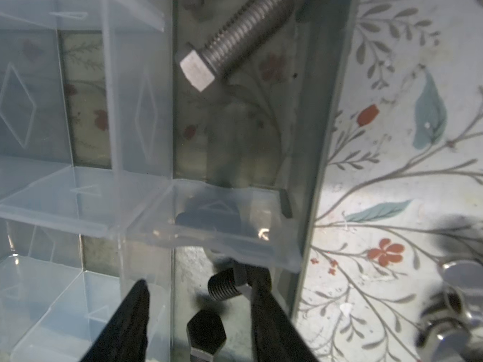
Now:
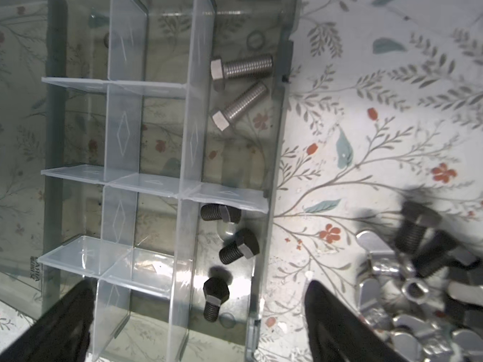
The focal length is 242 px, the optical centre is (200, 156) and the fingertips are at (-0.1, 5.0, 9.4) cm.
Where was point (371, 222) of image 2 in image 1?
[461, 236]
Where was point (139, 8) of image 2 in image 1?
out of view
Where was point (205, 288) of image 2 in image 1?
[189, 333]
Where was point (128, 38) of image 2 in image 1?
out of view
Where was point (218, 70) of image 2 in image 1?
out of view
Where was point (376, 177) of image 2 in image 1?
out of view
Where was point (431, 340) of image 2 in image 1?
out of view
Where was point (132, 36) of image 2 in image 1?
out of view
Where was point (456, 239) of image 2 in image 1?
out of view
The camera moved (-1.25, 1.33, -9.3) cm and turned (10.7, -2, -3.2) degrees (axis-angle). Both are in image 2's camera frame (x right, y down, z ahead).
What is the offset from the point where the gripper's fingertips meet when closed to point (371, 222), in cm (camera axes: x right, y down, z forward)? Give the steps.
In image 1: (461, 236)
Lens distortion: small
With the camera's turn undone = (461, 236) rotated by (-10.7, 2, 3.2) degrees = (499, 312)
Shift in x = 499 - 371 = 128 px
Pixels from centre = 499 - 200 = 299 px
Depth = (focal length × move right - pixels from centre × move ahead) / shift = (242 × (-1.25) - 299 × (-9.3)) / 128 = (-302.5 - (-2780.7)) / 128 = 2478.2 / 128 = 19.4 cm
Right of the camera ≈ 13.8 cm
Down from the camera ≈ 5.0 cm
Offset = (right, down, depth) - fingertips = (13.8, 5.0, 19.4) - (-0.1, 5.0, 9.4) = (13.9, 0.0, 10.0) cm
Between the fingers? no
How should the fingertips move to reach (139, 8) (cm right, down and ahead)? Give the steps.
In image 1: out of view, so can't triangulate
Estimated depth ≈ 21.3 cm
Right of the camera ≈ -5.3 cm
Down from the camera ≈ -12.2 cm
Offset = (right, down, depth) - fingertips = (-5.3, -12.2, 21.3) - (-0.1, 5.0, 9.4) = (-5.2, -17.2, 11.9) cm
Between the fingers? no
